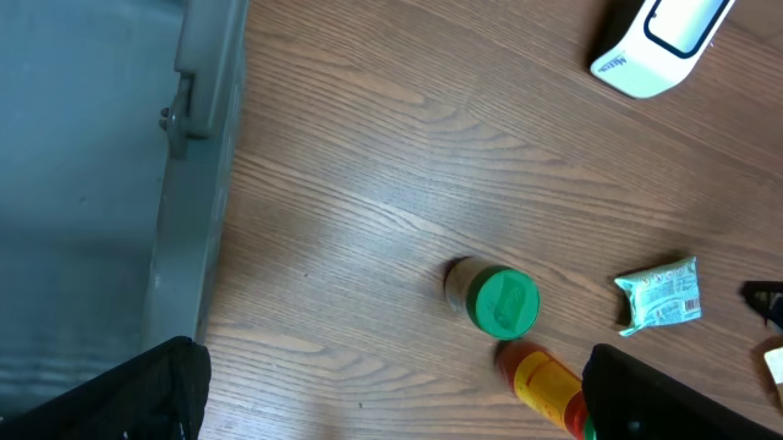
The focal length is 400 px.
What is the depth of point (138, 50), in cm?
36.2
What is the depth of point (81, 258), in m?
0.359
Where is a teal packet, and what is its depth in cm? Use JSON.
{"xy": [662, 287], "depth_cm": 47.6}
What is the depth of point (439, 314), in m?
0.441
